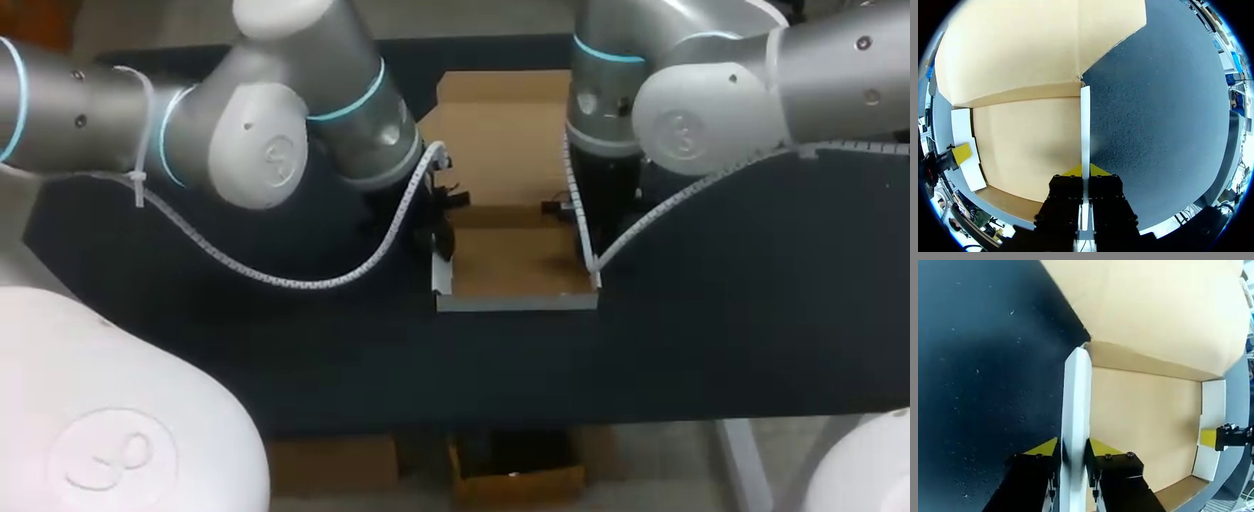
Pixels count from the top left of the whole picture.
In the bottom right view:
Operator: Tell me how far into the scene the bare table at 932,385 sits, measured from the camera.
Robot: 84 millimeters.
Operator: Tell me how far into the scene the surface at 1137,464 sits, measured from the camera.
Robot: 74 millimeters.
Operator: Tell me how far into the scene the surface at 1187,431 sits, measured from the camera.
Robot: 182 millimeters.
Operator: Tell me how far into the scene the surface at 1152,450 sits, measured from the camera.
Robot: 155 millimeters.
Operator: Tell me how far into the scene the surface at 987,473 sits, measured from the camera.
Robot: 96 millimeters.
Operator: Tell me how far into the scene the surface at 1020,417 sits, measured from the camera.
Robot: 110 millimeters.
